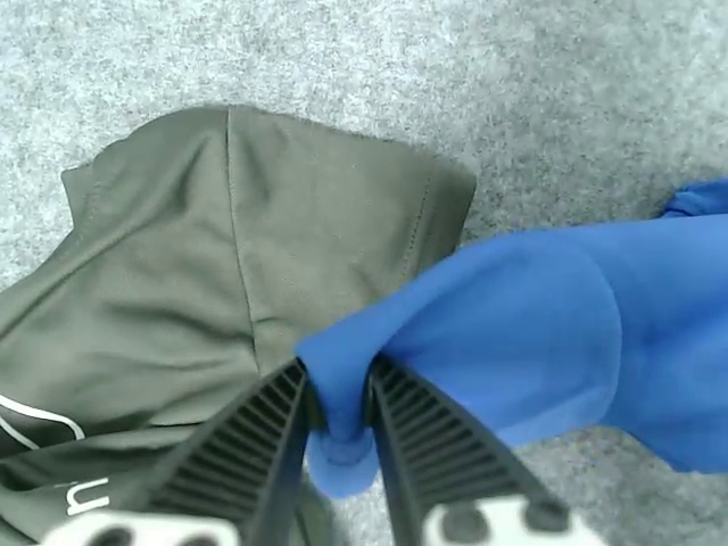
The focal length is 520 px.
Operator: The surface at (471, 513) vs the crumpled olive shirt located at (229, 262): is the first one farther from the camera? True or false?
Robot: false
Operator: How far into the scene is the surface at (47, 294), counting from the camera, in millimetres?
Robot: 196 millimetres
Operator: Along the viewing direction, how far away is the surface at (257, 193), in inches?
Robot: 7.6 inches
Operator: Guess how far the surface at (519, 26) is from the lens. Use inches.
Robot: 7.3 inches
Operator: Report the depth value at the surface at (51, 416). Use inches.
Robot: 8.2 inches
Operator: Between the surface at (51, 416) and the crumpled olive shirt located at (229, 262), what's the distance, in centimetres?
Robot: 9.7 centimetres
